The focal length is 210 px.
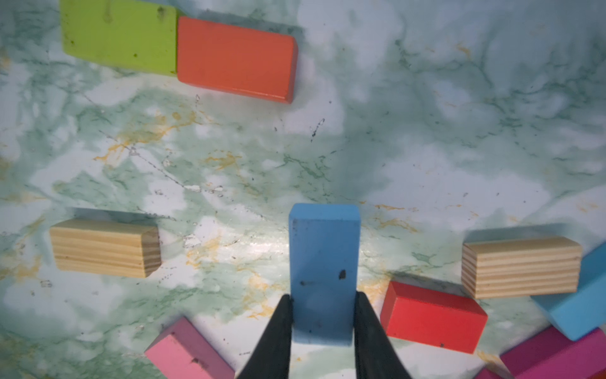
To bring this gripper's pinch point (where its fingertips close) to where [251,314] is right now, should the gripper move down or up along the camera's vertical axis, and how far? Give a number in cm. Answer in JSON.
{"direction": "down", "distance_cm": 3.8}

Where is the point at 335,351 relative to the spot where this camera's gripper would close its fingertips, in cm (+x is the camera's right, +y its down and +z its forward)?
(1.5, 6.7, 6.5)

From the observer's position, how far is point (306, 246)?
0.084 meters

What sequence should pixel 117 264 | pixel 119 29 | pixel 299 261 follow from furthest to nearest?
pixel 117 264, pixel 119 29, pixel 299 261

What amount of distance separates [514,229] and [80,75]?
0.290m

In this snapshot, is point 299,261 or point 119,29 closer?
point 299,261

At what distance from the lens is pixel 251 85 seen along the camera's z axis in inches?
4.43

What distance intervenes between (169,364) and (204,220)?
101mm

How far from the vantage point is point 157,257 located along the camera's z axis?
14.8cm

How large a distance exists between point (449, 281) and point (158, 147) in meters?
0.213

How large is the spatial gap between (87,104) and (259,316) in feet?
0.567

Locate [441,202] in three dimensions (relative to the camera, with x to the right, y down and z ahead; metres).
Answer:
(0.082, 0.011, 0.137)

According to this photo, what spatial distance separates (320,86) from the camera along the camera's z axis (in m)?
0.126

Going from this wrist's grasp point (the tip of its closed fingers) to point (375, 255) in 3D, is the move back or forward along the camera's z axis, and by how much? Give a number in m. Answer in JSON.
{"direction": "forward", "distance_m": 0.050}

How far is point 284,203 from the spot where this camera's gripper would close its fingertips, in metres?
0.063

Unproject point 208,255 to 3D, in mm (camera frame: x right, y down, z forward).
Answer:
(-75, 46, 149)

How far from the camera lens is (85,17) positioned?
11.0 cm

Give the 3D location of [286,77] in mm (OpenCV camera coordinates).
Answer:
(-15, -53, 111)

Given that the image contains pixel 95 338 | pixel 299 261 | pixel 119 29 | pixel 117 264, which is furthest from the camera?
pixel 95 338

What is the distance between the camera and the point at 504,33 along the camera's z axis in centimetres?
11.8

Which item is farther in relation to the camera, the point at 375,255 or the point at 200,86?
the point at 375,255

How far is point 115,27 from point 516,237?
0.263 m

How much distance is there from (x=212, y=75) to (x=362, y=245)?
131 millimetres

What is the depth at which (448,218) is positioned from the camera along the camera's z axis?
0.139 metres

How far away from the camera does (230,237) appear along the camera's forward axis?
14.5cm

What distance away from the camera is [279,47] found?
109 mm

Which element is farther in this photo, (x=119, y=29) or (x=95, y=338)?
(x=95, y=338)
